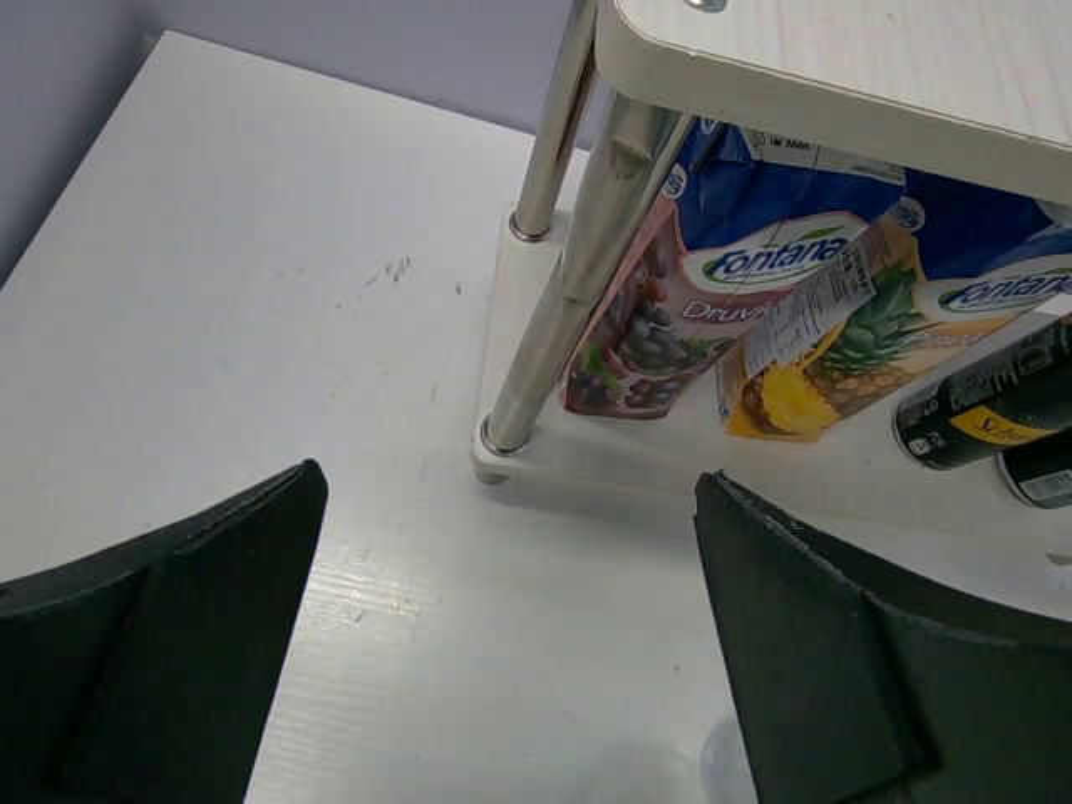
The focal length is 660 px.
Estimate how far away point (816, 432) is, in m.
0.408
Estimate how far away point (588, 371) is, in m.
0.370
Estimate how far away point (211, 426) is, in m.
0.431
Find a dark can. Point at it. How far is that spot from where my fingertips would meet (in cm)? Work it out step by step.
Where the fingertips would meet: pixel (507, 484), depth ≈ 14.9 cm
Dark can: pixel (1007, 401), depth ≈ 37.0 cm
Forward = object depth - fingertip depth = 37.0 - 14.9 = 22.1 cm
Right of the fingertips ≈ 27.6 cm
Down from the fingertips ≈ -2.1 cm
Distance = sqrt(forward^2 + right^2 + down^2) = sqrt(22.1^2 + 27.6^2 + (-2.1)^2) = 35.4 cm
